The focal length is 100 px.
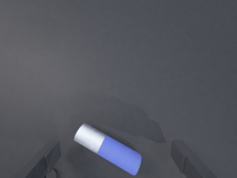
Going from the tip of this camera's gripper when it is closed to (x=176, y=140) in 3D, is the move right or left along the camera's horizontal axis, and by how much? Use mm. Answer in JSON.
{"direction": "right", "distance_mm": 56}

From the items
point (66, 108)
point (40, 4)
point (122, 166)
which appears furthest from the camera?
point (40, 4)

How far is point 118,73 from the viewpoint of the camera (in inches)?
5.35

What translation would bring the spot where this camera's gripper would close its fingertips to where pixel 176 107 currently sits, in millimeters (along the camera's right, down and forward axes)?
(72, -34, 25)

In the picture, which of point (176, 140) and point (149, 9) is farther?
point (149, 9)

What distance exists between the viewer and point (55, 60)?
14.0cm

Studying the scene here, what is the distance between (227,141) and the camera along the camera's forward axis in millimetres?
116

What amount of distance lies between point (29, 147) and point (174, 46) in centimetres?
21.6

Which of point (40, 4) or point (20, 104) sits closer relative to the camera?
point (20, 104)

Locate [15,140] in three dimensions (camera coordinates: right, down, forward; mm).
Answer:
(-111, 56, 113)

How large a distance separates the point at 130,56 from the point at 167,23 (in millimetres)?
81

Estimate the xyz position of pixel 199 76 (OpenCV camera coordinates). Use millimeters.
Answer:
(105, -17, 137)

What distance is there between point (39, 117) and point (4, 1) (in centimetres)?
20.0

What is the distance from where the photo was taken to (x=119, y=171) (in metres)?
0.11

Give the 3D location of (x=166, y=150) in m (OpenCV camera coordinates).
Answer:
(0.052, 0.066, 0.112)

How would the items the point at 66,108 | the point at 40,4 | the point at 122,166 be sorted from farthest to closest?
the point at 40,4 → the point at 66,108 → the point at 122,166

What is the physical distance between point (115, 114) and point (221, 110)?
126 mm

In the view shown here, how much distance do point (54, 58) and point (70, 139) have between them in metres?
0.10

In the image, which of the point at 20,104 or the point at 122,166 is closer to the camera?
the point at 122,166

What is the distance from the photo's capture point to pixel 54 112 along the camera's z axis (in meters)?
0.12

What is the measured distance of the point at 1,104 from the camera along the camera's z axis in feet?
0.40

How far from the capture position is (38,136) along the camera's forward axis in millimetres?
114

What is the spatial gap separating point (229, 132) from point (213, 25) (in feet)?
0.50

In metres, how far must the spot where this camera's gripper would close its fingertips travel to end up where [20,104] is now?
0.12

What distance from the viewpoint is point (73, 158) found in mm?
109

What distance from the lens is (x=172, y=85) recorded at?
0.13m
